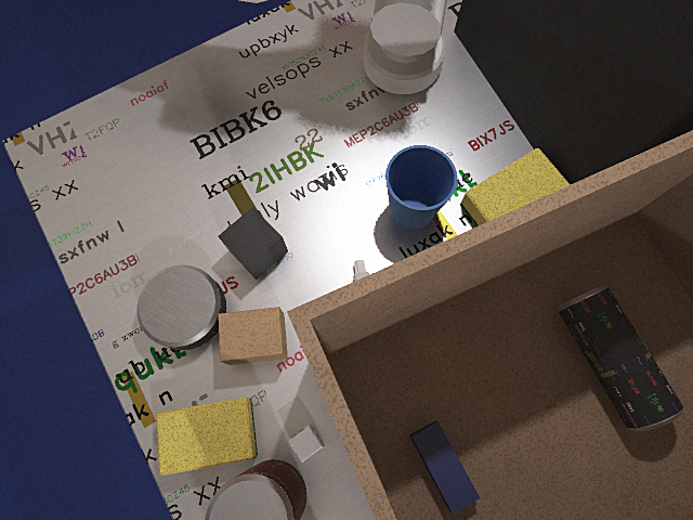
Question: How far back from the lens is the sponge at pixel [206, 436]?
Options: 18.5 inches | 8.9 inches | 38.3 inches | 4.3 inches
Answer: 18.5 inches

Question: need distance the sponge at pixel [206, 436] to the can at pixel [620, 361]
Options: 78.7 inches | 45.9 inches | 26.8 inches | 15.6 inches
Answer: 15.6 inches

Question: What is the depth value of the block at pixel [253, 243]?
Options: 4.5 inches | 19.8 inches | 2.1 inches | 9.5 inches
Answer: 19.8 inches

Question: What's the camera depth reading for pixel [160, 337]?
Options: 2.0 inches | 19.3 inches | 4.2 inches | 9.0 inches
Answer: 19.3 inches

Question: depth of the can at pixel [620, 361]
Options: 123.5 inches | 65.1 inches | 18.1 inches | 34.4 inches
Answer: 18.1 inches

